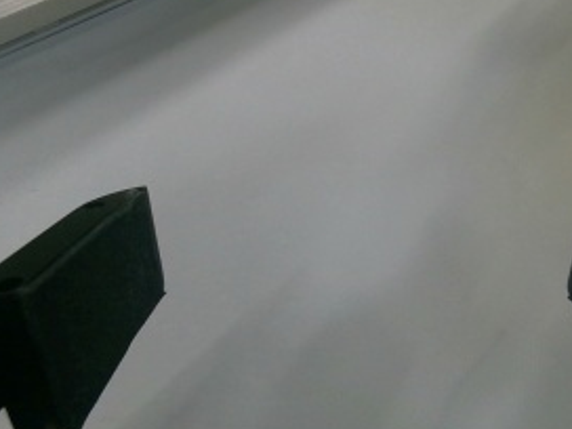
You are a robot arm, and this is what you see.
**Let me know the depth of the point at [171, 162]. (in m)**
0.166

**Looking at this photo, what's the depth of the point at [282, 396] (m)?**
0.122

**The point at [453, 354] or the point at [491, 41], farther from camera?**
point at [491, 41]

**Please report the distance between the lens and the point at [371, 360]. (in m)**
0.126

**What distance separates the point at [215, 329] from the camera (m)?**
0.133

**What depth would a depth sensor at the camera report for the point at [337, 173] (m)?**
0.161

